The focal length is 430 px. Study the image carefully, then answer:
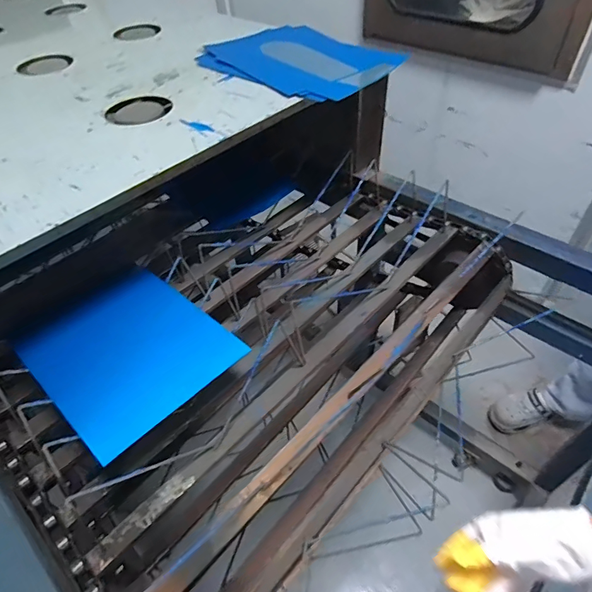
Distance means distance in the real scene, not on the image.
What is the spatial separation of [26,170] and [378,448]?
620 mm

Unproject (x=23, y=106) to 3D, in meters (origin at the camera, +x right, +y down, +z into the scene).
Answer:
(-0.465, -0.323, 0.727)

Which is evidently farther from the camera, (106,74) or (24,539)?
(106,74)

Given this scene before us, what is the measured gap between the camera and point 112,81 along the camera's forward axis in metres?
0.787

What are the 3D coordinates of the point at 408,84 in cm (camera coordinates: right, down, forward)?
(42.8, -80.9, 163.2)

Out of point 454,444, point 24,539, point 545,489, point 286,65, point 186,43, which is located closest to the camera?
point 24,539

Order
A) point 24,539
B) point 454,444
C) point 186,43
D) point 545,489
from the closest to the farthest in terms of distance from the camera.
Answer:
point 24,539, point 186,43, point 545,489, point 454,444

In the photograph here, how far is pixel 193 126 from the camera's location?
635mm

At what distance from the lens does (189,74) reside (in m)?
0.786

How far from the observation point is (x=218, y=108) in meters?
0.680

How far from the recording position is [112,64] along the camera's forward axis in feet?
2.809

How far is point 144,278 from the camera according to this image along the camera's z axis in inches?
26.62

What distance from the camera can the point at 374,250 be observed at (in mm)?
802

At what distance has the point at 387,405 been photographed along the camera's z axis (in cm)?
84.8

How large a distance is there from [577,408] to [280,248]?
113.3 centimetres

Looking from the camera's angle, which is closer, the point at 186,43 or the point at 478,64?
the point at 186,43

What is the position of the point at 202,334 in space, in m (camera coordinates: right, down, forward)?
(-0.132, 0.055, 0.603)

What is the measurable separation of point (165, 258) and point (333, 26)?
180.7cm

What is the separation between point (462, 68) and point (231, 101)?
44.75 inches

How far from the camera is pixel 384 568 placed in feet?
3.918

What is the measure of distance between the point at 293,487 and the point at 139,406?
1.330 ft

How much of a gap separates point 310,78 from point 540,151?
42.24 inches

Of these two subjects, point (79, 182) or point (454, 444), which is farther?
point (454, 444)
